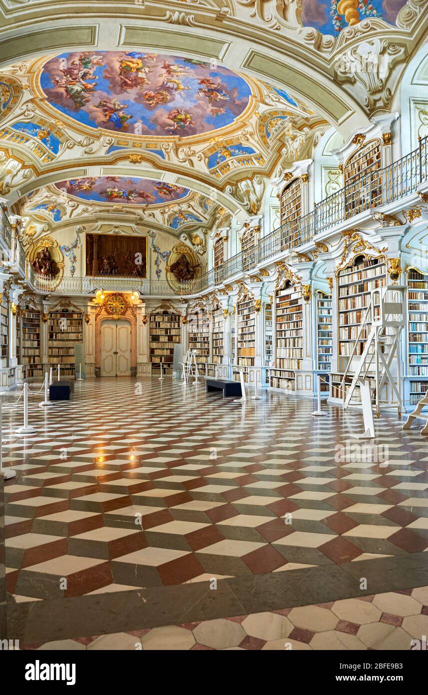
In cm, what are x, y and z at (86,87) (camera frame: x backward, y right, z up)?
(-1488, -382, 777)

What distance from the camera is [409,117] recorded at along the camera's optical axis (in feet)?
36.4

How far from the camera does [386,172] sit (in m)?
11.2

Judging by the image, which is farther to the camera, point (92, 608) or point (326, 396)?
point (326, 396)

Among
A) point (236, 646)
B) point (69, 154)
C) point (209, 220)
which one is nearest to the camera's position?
point (236, 646)

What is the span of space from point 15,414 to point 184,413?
347 centimetres

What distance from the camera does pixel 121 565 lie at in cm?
290

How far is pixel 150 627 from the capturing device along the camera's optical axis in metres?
2.21

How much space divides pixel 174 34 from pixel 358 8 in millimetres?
4163

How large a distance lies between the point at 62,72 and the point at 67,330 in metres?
15.0

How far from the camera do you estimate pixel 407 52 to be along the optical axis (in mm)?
10656

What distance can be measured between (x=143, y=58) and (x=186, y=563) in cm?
1402

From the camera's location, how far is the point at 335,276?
1308 cm

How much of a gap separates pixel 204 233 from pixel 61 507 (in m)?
24.3

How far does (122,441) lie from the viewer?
7117 mm

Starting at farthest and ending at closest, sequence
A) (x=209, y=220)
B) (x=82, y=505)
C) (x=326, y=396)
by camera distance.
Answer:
(x=209, y=220), (x=326, y=396), (x=82, y=505)

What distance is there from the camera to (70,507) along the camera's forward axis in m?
4.05

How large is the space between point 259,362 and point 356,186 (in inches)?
305

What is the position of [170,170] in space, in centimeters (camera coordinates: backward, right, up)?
(-2003, -176, 714)

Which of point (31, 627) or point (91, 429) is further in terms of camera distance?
point (91, 429)

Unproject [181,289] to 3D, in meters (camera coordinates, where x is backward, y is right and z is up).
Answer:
(-28.38, -1.87, 3.33)

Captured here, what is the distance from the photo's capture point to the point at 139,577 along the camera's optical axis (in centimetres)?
275
